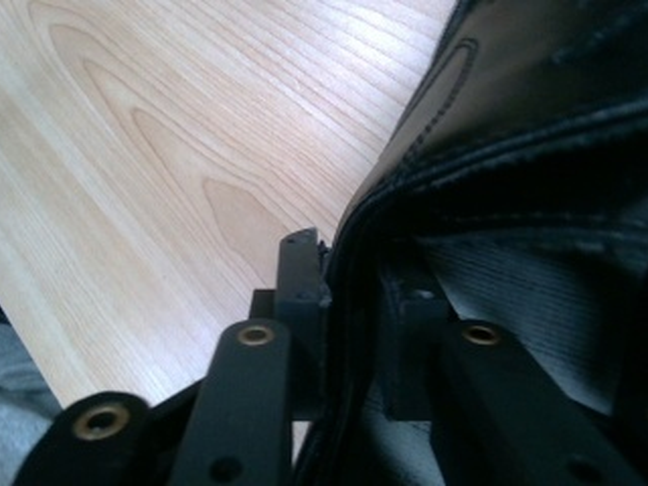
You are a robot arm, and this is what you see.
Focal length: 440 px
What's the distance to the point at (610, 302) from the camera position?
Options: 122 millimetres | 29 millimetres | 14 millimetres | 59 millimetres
122 millimetres
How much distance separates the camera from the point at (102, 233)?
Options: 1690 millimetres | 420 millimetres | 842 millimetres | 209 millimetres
209 millimetres
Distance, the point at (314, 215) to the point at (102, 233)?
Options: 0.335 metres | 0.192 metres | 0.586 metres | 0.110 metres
0.110 metres
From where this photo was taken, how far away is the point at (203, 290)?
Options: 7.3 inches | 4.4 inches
7.3 inches
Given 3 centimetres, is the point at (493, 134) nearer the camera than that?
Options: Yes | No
No
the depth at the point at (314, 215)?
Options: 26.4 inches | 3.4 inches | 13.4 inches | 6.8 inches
6.8 inches
